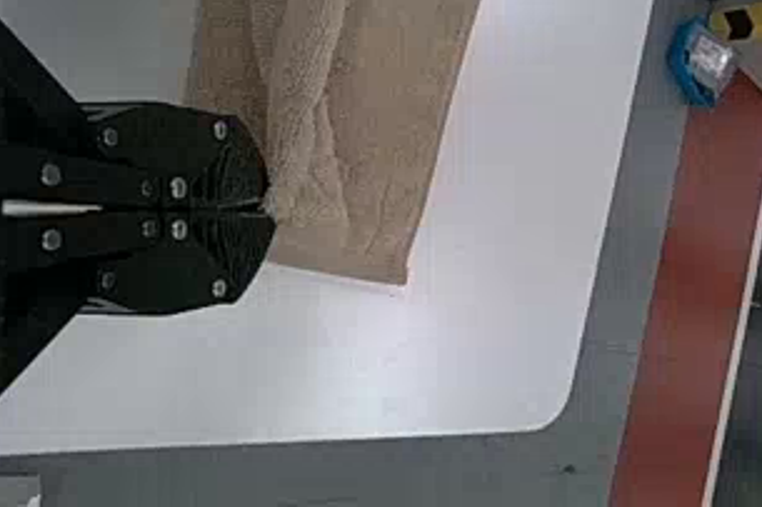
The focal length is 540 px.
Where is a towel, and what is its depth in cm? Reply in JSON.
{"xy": [385, 6], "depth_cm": 33.1}
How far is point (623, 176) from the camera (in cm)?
190.0
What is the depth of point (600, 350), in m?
1.900
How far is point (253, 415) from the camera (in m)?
0.308
